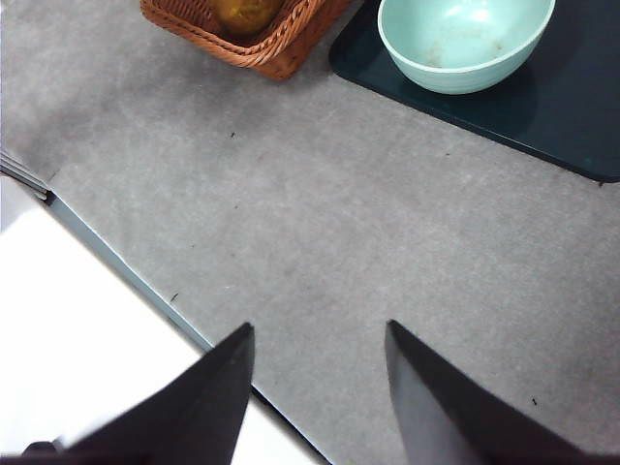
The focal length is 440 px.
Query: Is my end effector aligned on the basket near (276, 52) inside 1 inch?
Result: nope
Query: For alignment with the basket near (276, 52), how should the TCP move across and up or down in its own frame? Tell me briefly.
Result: It's 1.3 inches left and 3.1 inches up.
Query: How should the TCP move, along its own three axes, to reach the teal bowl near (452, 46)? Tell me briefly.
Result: Head 4.4 inches right, 3.3 inches up and 11.5 inches forward.
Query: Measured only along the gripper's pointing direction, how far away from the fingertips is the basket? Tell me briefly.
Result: The basket is 10.8 inches ahead.
